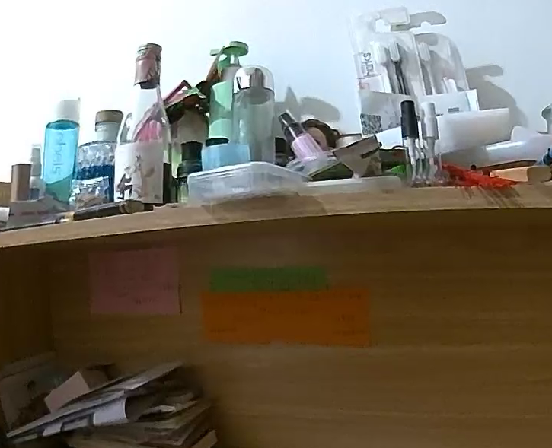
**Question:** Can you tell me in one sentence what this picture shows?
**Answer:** A cluttered wooden shelf holds bottles, a clear plastic box, packaged toothbrushes and other small items, with paper notes stuck to the wood below and a pile of papers or books at the lower left.

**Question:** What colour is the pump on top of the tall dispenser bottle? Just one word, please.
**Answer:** Green

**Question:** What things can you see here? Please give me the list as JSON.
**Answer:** ["wooden shelf", "bottles", "pump bottle", "clear plastic box", "packaged toothbrushes", "slim tubes", "paper notes", "pile of papers or books", "wall"]

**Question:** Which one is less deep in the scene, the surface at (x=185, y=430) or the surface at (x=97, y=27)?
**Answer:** the surface at (x=185, y=430)

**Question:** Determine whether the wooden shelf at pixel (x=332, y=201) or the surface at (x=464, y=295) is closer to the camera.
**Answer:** the wooden shelf at pixel (x=332, y=201)

